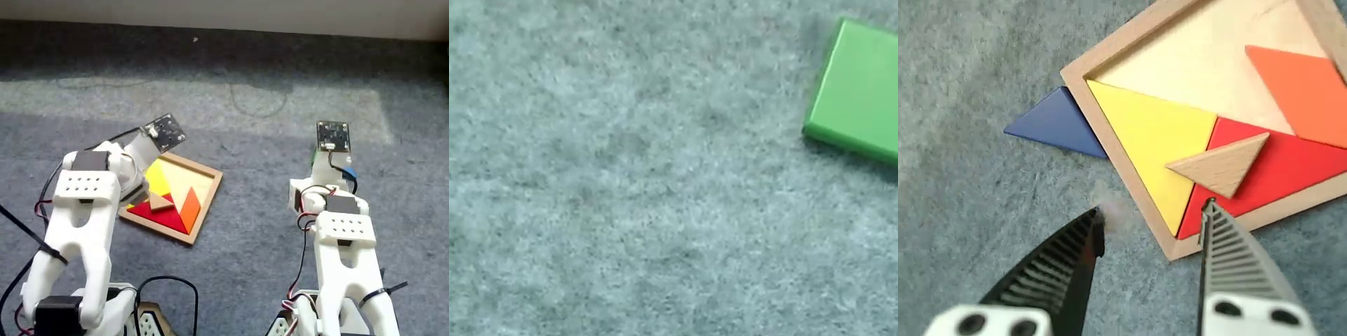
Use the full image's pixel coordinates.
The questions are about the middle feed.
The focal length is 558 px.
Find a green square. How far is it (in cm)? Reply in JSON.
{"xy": [881, 92], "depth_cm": 16.4}
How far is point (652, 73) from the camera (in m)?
0.174
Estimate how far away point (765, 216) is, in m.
0.168
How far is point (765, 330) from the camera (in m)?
0.165
